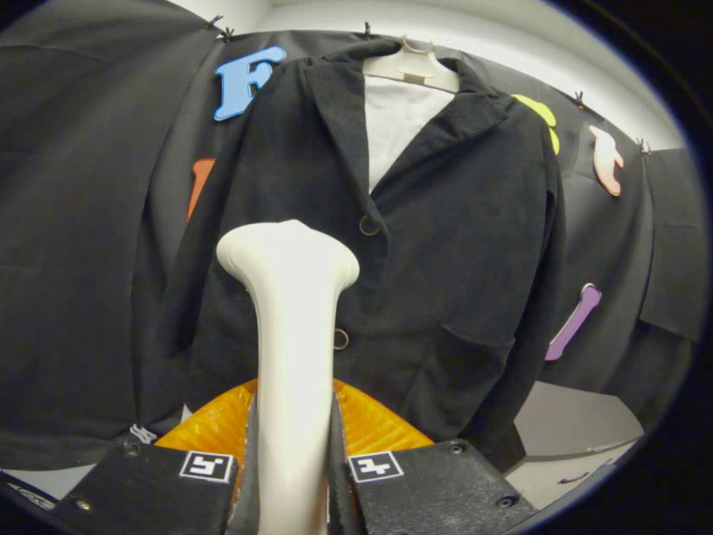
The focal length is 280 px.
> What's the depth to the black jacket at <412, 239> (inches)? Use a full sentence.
Measured from the camera, the black jacket at <412, 239> is 9.9 in away.
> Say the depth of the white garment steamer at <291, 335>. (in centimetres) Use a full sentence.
Relative to the camera, the white garment steamer at <291, 335> sits at a depth of 11.6 cm.
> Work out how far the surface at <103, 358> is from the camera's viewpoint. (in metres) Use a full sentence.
From where the picture was taken, the surface at <103, 358> is about 0.496 m away.
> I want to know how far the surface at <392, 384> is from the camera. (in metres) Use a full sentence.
The z-distance from the camera to the surface at <392, 384> is 0.248 m.
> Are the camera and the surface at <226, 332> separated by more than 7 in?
yes
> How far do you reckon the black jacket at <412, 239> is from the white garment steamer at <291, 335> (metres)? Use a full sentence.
From the black jacket at <412, 239> to the white garment steamer at <291, 335> it is 0.168 m.
